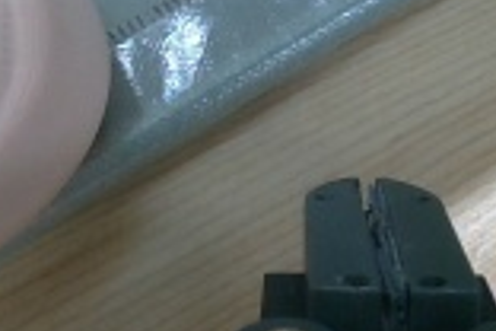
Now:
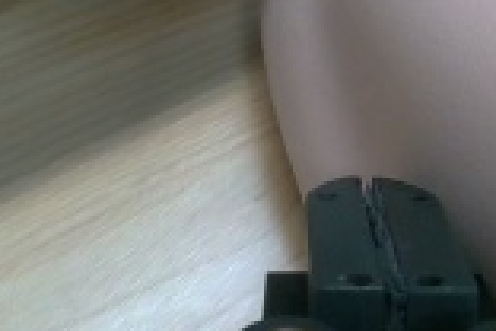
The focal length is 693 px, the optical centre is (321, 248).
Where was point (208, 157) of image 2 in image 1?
out of view
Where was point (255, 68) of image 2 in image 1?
out of view
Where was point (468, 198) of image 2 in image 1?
out of view
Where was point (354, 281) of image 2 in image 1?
on the gripper
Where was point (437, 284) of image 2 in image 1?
on the gripper
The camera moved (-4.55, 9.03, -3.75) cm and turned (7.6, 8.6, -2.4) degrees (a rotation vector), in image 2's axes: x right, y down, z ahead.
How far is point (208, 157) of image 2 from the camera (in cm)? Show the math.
Same point in image 1: out of view, so can't triangulate
Depth: about 14.1 cm
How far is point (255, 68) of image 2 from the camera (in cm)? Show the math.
Same point in image 1: out of view, so can't triangulate
Depth: about 15.2 cm
